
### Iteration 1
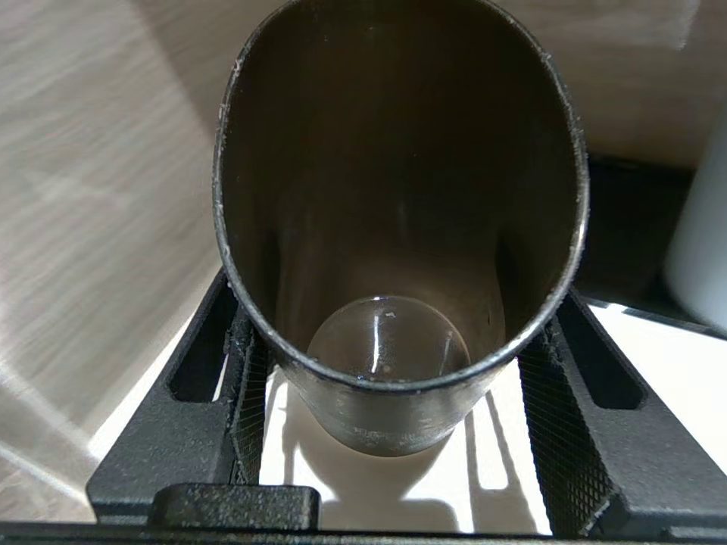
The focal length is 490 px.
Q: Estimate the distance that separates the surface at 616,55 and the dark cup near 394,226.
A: about 16.7 centimeters
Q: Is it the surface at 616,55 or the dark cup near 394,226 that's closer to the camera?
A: the dark cup near 394,226
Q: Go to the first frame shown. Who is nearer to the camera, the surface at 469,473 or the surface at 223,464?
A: the surface at 223,464

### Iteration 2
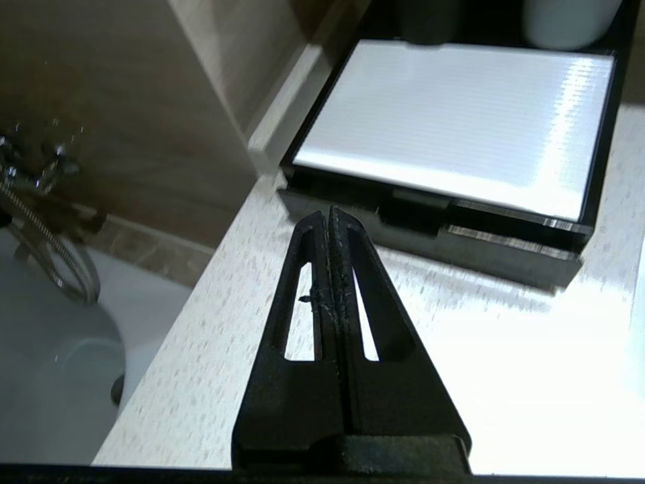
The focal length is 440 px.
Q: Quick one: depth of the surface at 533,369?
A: about 29.8 centimeters
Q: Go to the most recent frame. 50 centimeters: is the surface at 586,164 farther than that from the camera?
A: no
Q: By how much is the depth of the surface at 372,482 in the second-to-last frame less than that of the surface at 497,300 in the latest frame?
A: 16.4 centimeters
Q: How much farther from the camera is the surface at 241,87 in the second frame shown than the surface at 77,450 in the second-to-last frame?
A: 17.2 centimeters
